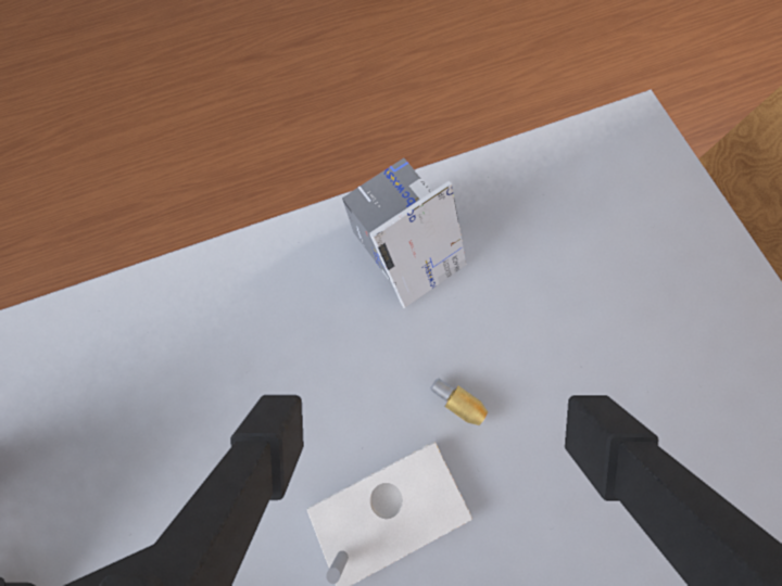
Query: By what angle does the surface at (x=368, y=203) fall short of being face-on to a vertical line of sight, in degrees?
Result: 0
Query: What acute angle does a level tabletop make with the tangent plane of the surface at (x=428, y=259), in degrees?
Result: 69
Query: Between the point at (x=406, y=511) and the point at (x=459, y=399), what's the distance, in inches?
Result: 2.8
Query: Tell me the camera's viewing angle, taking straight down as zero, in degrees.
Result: 17
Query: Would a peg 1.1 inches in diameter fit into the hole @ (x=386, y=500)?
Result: nope
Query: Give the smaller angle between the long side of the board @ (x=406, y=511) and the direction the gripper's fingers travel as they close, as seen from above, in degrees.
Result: 26
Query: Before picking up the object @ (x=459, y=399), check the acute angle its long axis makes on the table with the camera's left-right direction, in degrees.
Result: 35
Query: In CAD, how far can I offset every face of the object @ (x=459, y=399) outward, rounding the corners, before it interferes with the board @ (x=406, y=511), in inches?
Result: 0.8
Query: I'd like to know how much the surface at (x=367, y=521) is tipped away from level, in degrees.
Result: 0
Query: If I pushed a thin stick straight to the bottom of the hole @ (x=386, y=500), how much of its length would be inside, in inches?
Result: 0.4
